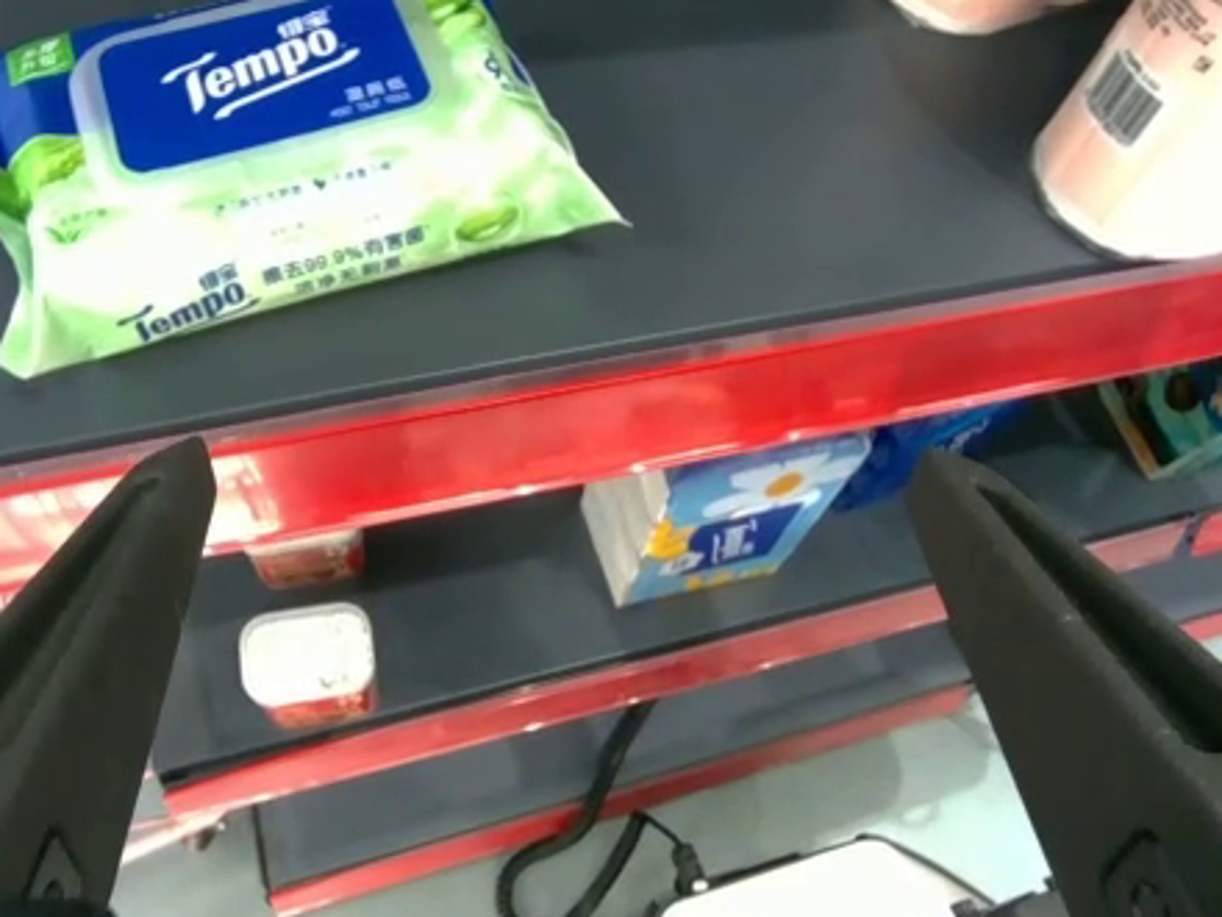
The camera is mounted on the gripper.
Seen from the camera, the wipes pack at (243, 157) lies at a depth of 273 millimeters.
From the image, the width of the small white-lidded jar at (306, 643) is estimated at 86 millimeters.
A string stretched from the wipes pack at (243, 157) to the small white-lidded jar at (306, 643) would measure 390 millimeters.
